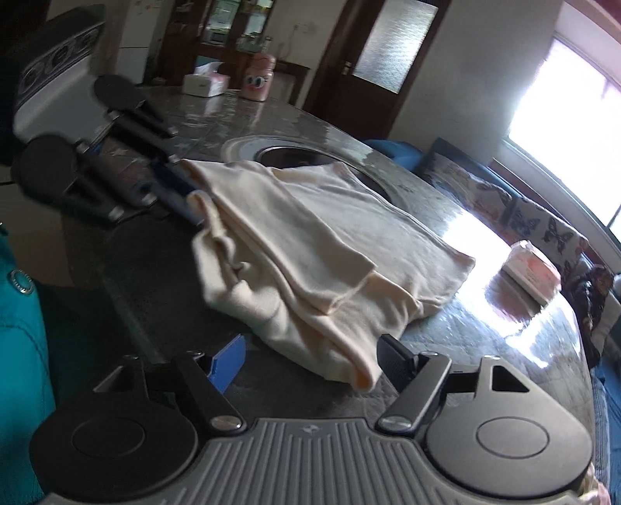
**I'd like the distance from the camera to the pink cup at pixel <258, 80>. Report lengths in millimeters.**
About 688 mm

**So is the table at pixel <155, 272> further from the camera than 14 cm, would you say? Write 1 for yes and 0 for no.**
1

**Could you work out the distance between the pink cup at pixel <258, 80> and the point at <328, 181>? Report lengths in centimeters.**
About 52.0 cm

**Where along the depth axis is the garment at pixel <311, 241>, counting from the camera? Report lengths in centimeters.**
About 26.3 cm

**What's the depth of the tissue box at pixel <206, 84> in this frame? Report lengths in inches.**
About 23.2 in

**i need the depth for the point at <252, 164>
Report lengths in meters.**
About 0.323 m

